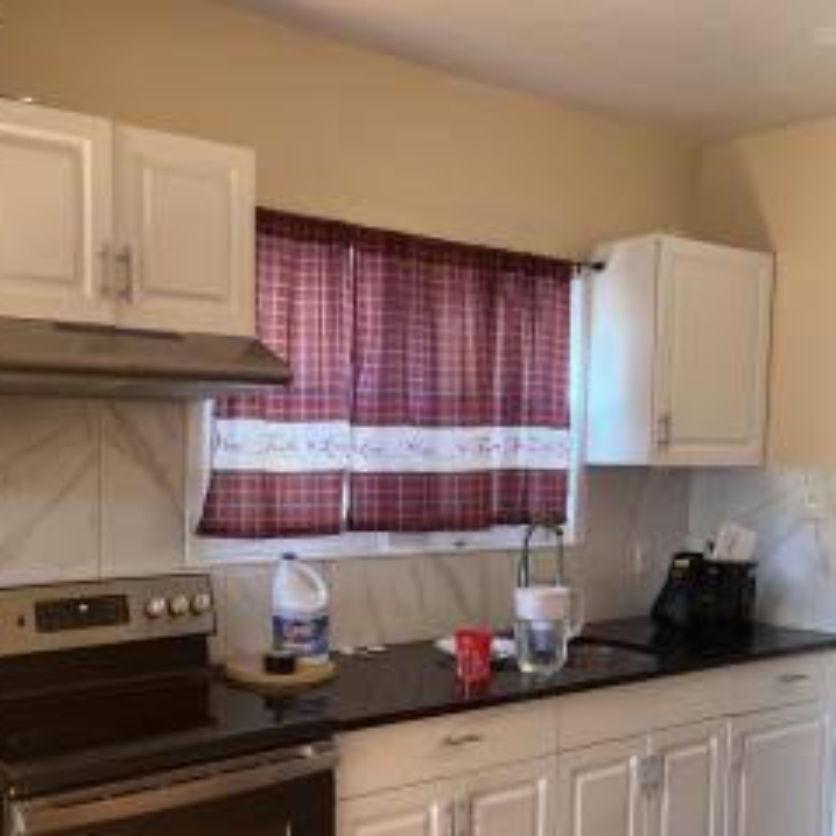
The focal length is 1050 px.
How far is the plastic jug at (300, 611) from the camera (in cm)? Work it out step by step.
Edges: (298, 556), (297, 657)
True size ≈ 28.2 cm
Size in the image = sqrt((298 - 297)^2 + (657 - 556)^2) = 101 px
Distance = focal length * true size / size in the image = 1050 * 28.2 / 101 = 293.2 cm
